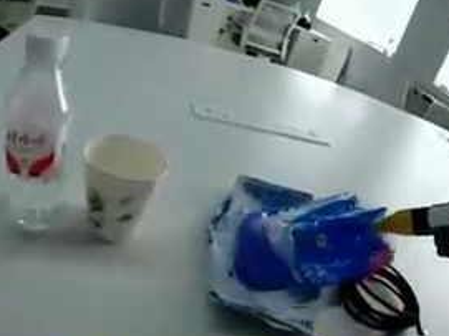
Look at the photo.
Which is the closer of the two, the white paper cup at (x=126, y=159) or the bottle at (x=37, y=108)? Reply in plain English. Of the white paper cup at (x=126, y=159) and the bottle at (x=37, y=108), the shallower in depth is the bottle.
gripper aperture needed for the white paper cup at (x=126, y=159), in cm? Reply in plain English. A grasp on the white paper cup at (x=126, y=159) requires a jaw opening of about 5.7 cm.
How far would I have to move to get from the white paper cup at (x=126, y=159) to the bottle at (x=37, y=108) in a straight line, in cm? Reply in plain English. The actual distance between the white paper cup at (x=126, y=159) and the bottle at (x=37, y=108) is close to 10.4 cm.
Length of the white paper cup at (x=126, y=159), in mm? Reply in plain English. The length of the white paper cup at (x=126, y=159) is about 87 mm.
